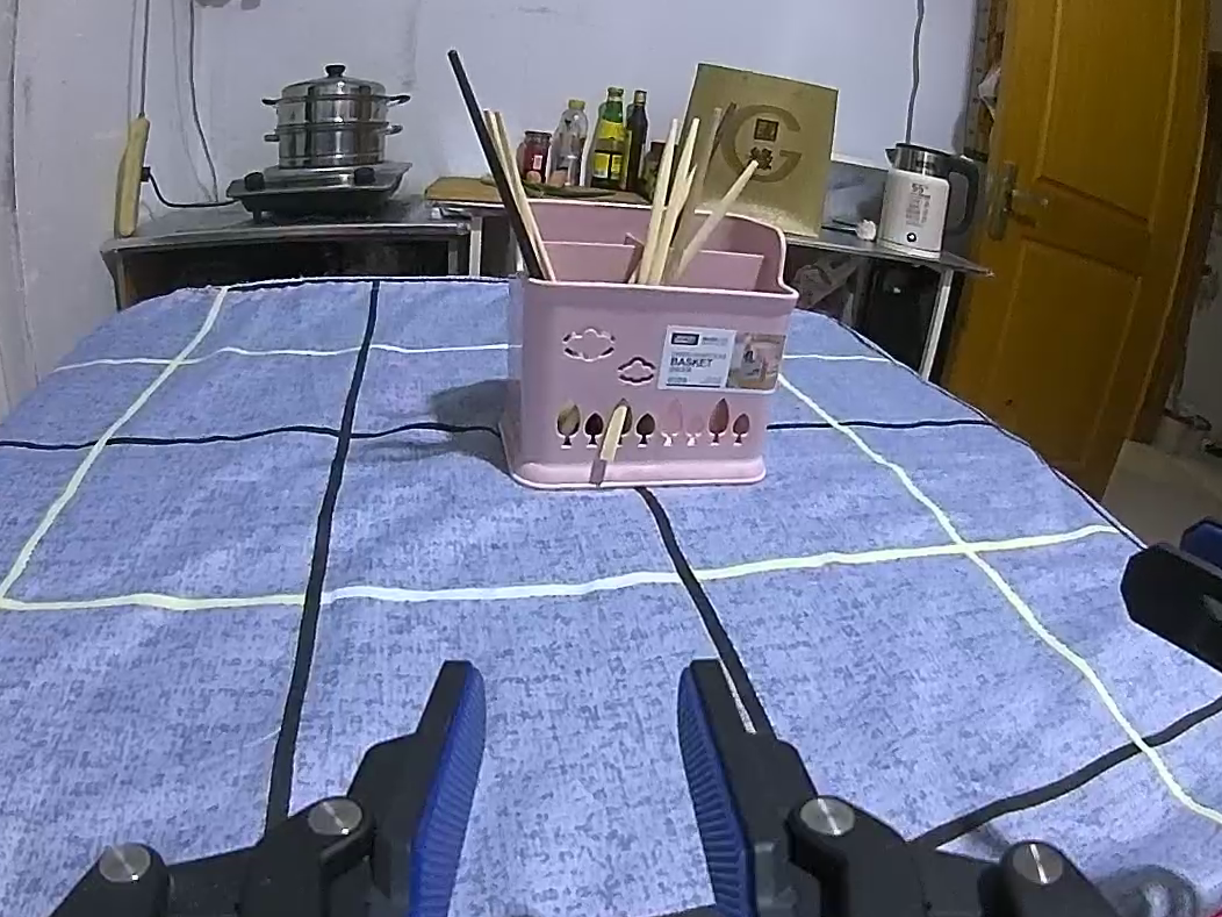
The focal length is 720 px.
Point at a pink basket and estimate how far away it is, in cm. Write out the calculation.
Position in the image: (695, 352)
Opposite edges: (510, 342), (781, 355)
Size in pixels = sqrt((781 - 510)**2 + (355 - 342)**2) = 271 px
True size ~ 14.4 cm
Distance from the camera = focal length * true size / size in pixels = 720 * 14.4 / 271 = 38.3 cm
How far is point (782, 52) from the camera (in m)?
1.502
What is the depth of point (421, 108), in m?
1.505
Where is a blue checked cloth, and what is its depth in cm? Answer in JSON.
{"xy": [81, 657], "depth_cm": 22.6}
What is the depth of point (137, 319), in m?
0.579
